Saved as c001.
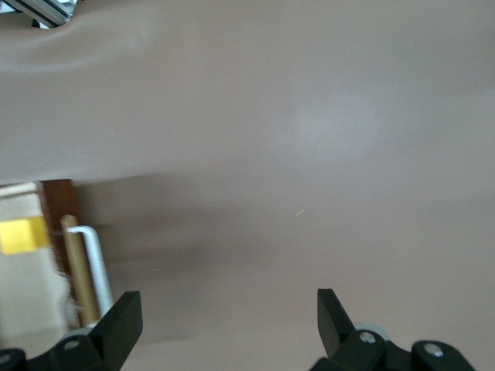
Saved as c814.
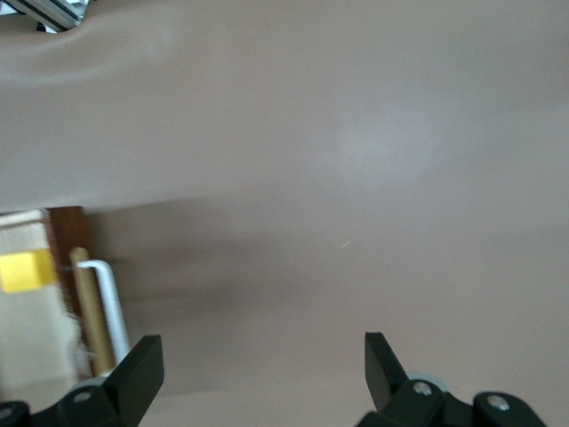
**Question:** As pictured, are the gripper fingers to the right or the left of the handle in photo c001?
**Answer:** right

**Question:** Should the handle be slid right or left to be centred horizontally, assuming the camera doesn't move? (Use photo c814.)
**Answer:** right

